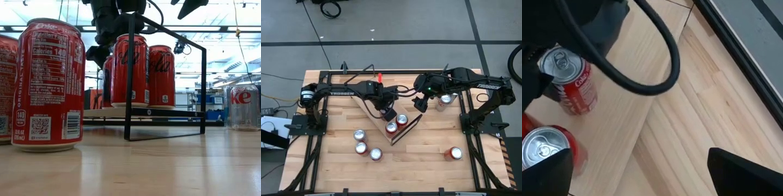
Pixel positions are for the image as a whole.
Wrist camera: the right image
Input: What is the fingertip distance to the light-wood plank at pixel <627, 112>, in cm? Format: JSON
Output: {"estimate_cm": 27.5}
